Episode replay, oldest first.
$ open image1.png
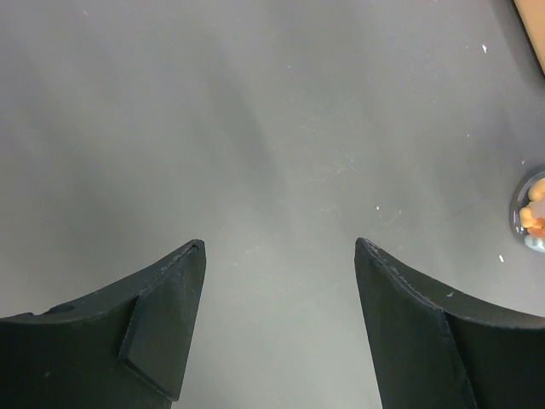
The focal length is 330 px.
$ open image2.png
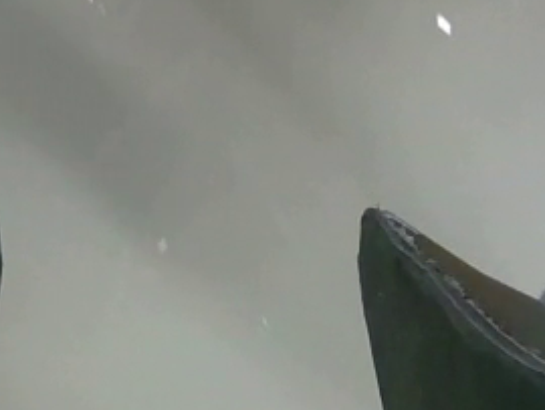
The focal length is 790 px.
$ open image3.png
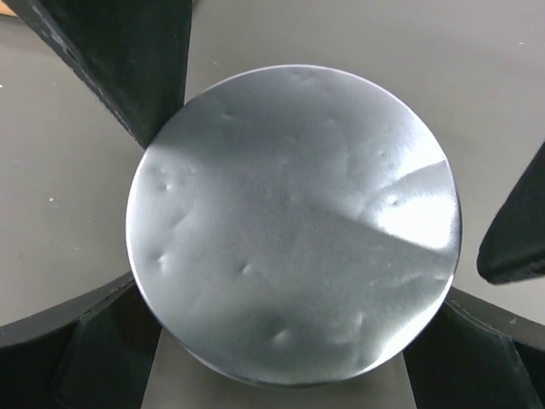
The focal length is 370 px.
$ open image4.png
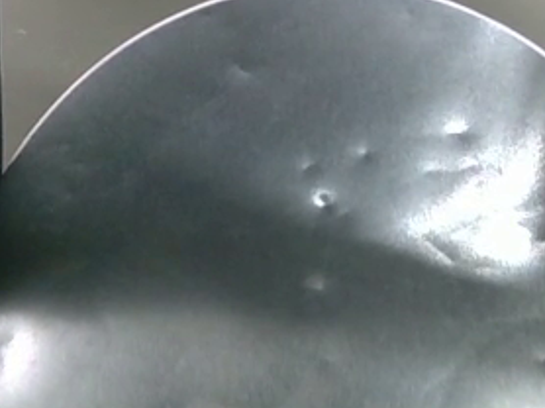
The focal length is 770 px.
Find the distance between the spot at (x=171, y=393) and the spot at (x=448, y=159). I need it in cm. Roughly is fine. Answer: roughly 4 cm
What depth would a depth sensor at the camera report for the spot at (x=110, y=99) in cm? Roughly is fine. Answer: roughly 9 cm
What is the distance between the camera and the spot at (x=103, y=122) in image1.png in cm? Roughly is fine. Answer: roughly 21 cm
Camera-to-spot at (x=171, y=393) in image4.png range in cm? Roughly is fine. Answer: roughly 8 cm
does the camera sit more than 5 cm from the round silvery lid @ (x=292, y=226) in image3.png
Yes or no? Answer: yes
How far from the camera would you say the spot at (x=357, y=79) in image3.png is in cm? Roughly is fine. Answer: roughly 9 cm
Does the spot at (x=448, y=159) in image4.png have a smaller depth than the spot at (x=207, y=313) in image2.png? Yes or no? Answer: yes
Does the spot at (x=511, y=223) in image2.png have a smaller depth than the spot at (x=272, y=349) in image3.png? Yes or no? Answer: no
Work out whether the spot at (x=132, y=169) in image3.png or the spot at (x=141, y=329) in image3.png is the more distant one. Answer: the spot at (x=132, y=169) in image3.png
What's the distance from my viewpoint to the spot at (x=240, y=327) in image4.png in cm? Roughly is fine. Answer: roughly 8 cm
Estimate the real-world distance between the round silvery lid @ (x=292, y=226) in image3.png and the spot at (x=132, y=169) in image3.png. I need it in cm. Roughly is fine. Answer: roughly 11 cm
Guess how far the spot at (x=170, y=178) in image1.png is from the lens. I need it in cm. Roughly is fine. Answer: roughly 22 cm
